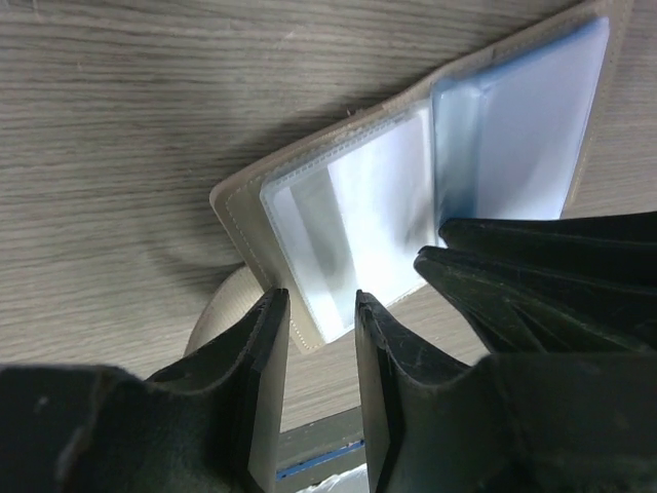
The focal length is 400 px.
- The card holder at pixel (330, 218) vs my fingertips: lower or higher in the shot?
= higher
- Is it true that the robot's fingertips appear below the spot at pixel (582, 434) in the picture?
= no
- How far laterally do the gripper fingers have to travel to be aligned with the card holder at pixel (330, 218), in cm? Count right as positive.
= 0.4
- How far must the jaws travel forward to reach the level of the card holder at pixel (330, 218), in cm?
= 1.1
